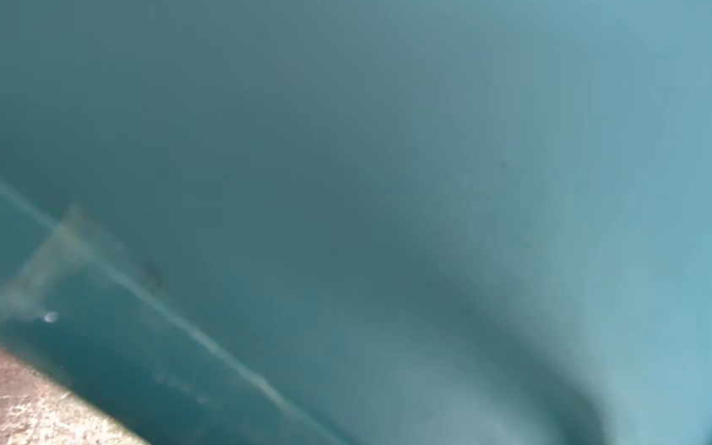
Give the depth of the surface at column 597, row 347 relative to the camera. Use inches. 4.3 inches.
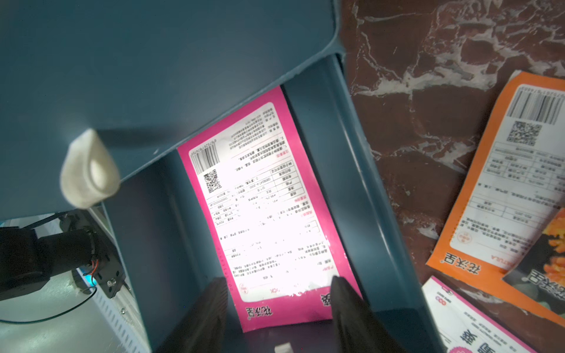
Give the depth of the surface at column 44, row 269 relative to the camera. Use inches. 11.7 inches.
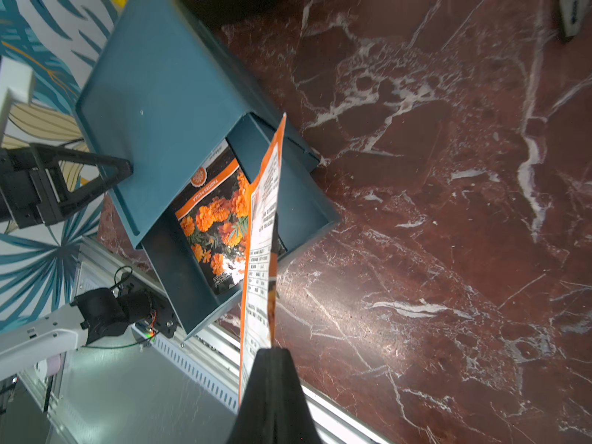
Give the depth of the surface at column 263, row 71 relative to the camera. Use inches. 17.4 inches.
